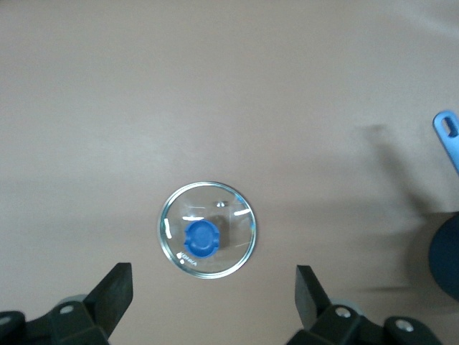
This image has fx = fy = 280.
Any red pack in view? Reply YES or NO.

NO.

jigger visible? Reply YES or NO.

NO.

